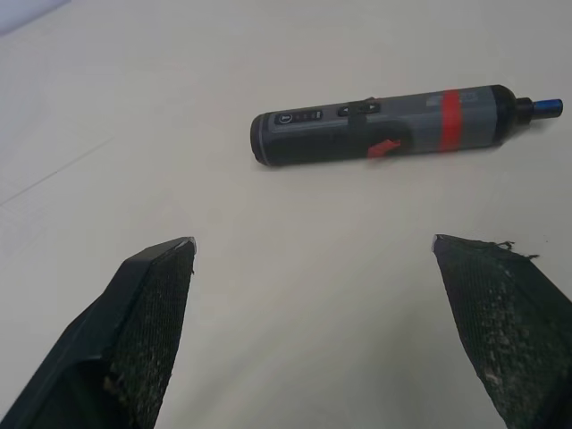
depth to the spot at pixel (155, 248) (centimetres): 9.1
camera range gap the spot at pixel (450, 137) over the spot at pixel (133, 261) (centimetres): 10.7
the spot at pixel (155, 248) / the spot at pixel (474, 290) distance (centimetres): 7.8
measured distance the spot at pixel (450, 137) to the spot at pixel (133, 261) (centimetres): 16.8
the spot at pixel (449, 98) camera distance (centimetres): 18.2
